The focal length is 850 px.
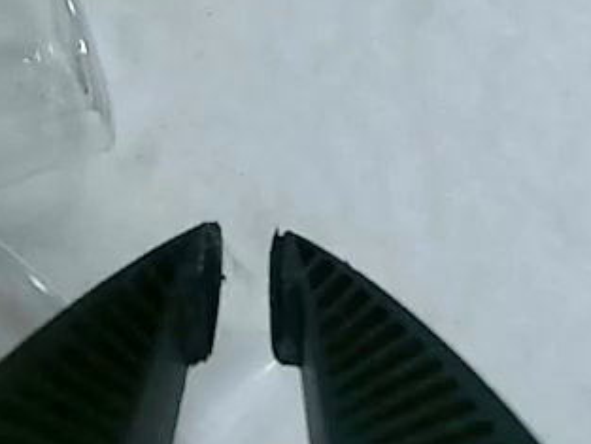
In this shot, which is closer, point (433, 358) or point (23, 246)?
point (433, 358)

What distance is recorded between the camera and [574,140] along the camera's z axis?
0.211 meters

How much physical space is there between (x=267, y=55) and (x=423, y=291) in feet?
0.219

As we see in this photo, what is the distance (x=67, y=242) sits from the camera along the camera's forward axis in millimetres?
178

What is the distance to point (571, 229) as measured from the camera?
20.3 centimetres

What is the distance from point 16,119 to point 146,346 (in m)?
0.094

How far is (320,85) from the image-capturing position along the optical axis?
0.662 feet

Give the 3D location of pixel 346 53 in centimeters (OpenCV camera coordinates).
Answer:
(1.3, -4.1, 20.6)

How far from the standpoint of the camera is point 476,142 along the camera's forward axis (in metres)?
0.205

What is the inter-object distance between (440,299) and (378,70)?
2.26 inches

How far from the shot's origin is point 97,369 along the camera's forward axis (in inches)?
4.09

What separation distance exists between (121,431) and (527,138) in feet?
0.470

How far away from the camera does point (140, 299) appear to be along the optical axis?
0.119 meters

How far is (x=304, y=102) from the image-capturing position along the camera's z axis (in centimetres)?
20.0

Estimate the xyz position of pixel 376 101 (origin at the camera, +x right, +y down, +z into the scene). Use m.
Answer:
(0.020, -0.029, 0.204)

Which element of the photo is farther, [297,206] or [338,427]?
[297,206]

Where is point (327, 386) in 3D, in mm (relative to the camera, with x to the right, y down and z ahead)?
(4, 20, 105)

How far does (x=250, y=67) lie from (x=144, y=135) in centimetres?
3.1

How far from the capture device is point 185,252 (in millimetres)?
132

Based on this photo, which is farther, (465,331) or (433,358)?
(465,331)
